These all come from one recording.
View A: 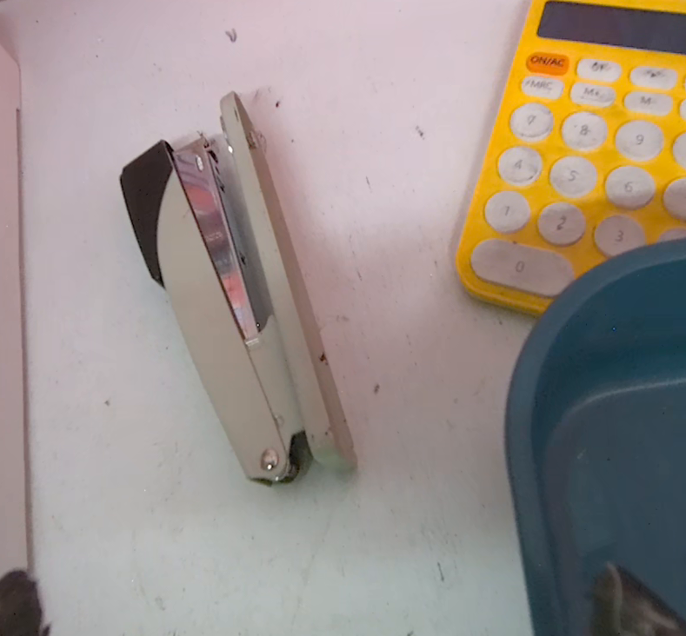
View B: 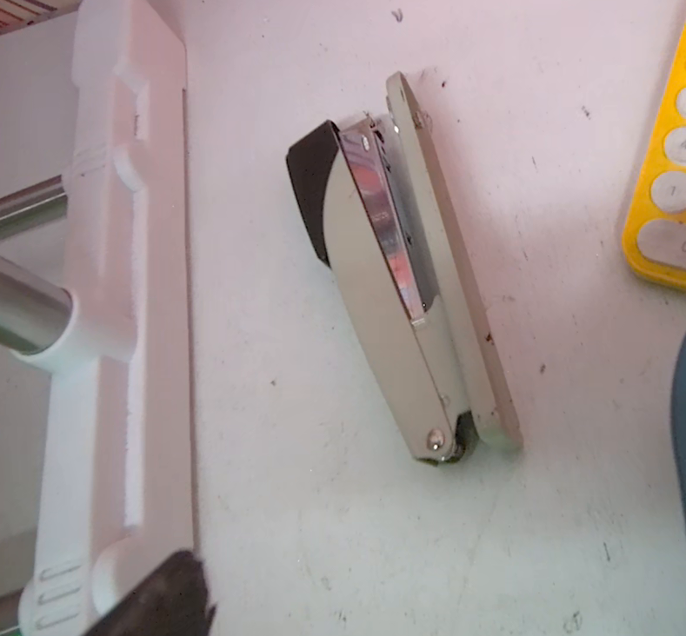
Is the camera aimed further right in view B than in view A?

No.

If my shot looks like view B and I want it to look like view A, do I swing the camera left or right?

Right.

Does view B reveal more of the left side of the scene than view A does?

Yes.

